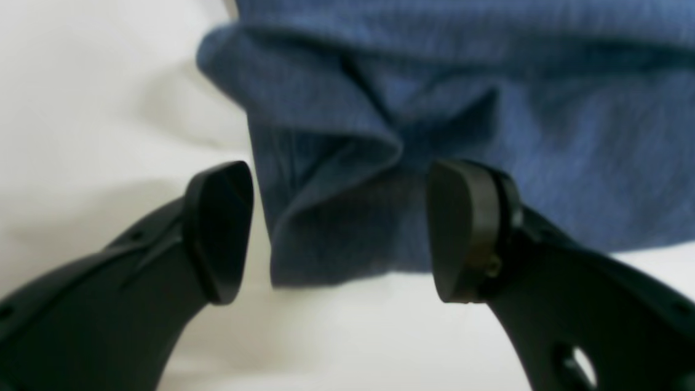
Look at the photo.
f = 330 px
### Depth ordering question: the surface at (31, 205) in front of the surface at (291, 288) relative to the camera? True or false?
false

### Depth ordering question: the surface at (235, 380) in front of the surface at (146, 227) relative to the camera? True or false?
false

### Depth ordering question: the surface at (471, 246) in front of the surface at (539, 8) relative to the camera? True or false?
true

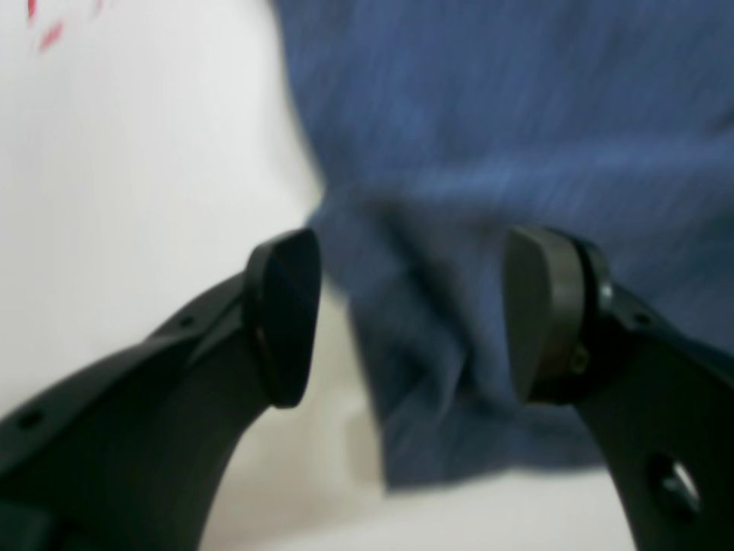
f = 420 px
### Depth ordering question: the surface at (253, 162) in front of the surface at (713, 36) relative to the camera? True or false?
false

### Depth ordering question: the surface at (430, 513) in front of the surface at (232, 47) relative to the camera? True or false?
true

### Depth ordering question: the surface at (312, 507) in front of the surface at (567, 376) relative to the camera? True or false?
false

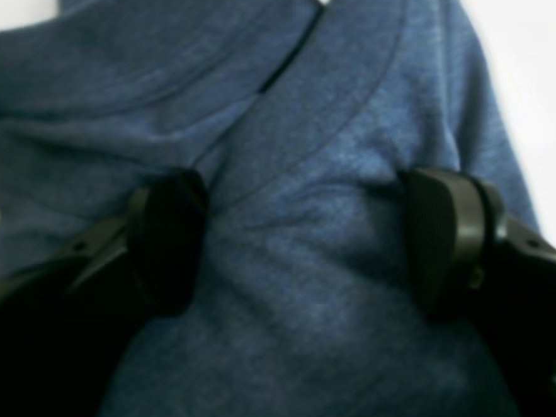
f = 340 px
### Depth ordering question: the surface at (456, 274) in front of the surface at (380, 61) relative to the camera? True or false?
true

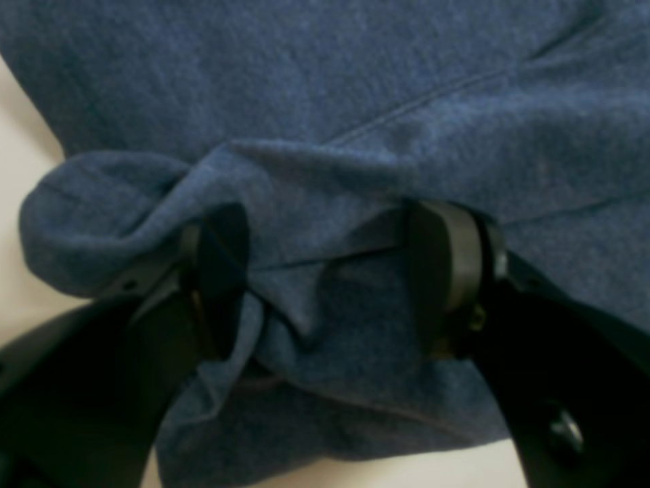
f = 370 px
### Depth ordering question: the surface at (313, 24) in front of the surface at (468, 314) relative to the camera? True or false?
false

